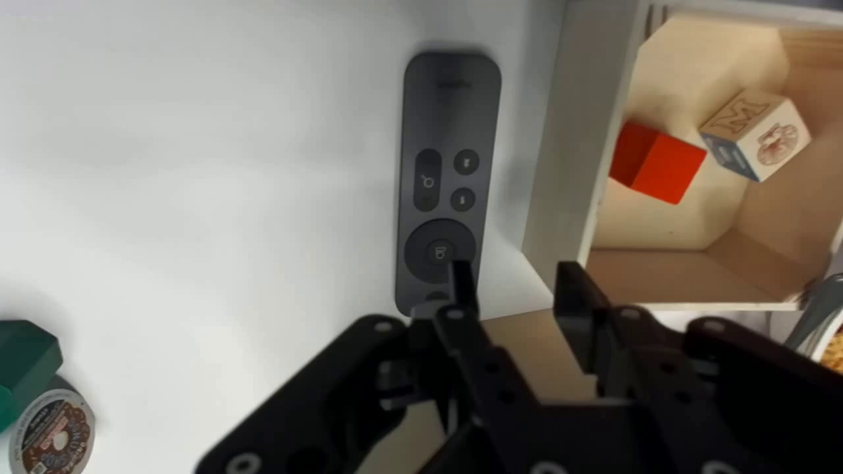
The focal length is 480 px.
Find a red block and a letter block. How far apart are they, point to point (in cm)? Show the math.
Red block: at (666, 168), depth ≈ 22.6 cm
Letter block: at (757, 134), depth ≈ 22.5 cm
Offset in the image plane ≈ 4.4 cm
Depth offset = 22.6 - 22.5 = 0.1 cm
Straight-line distance = sqrt(offset in the image plane^2 + depth offset^2) = sqrt(4.4^2 + 0.1^2) = 4.4 cm
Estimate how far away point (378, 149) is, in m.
0.235
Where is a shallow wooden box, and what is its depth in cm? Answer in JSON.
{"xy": [560, 151], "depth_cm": 22.5}
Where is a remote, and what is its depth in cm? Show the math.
Pixel: (450, 119)
Edge pixels: (398, 181), (488, 185)
Span in pixels = sqrt((488 - 398)^2 + (185 - 181)^2) = 90 px
Real span ≈ 4.5 cm
Distance from the camera = focal length * real span / span in pixels = 480 * 4.5 / 90 = 24.0 cm
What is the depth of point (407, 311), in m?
0.267
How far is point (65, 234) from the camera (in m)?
0.230
